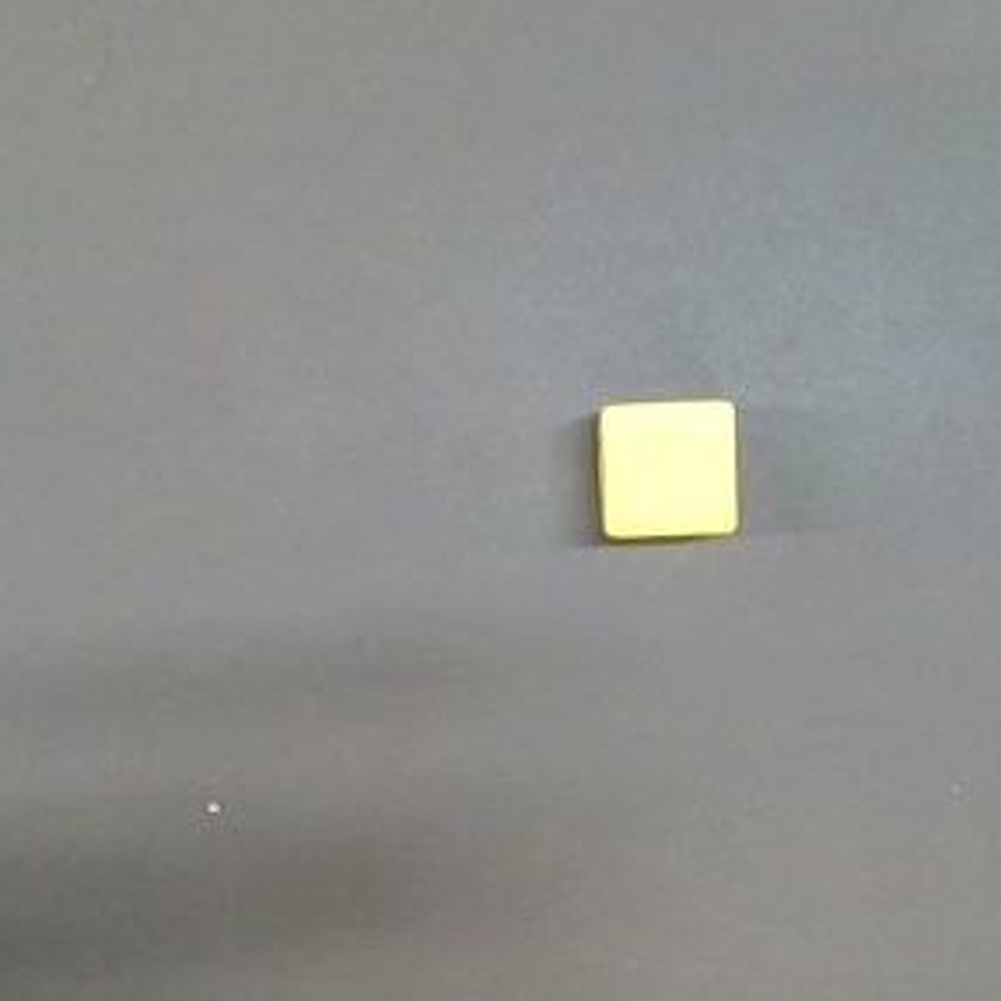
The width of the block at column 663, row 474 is 5.2 centimetres.
